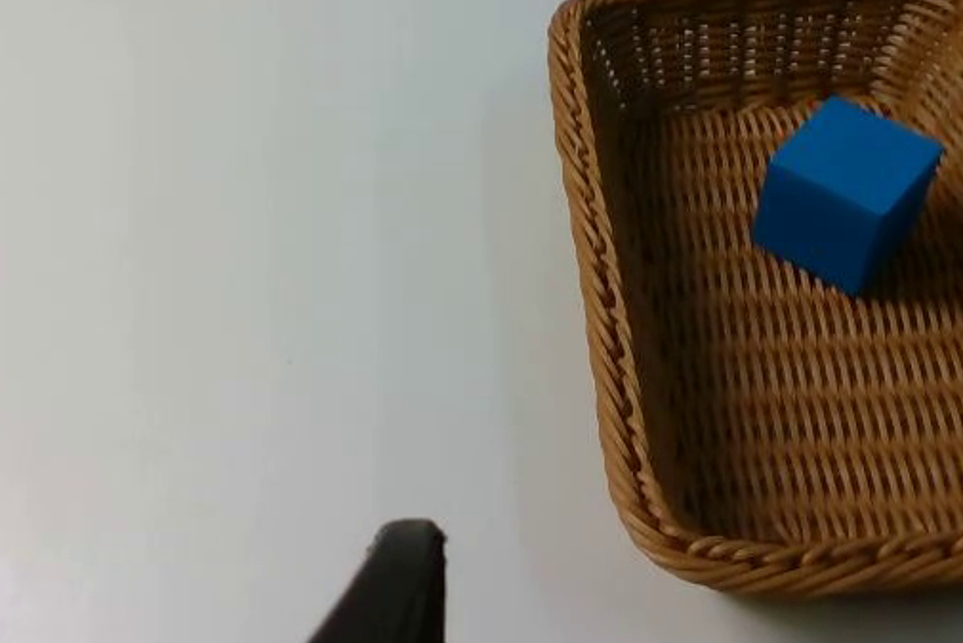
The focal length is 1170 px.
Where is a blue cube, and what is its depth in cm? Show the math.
Pixel: (847, 193)
Endpoints: (803, 267), (879, 115)
Span in the image = √((879 - 803)² + (267 - 115)²) = 170 px
Physical span ≈ 6.9 cm
Distance from the camera = focal length × physical span / span in the image = 1170 × 6.9 / 170 = 47.5 cm
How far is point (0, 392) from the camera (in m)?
0.491
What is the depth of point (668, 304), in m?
0.497
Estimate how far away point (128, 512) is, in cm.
45.2
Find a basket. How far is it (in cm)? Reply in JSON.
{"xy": [601, 262], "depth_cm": 43.9}
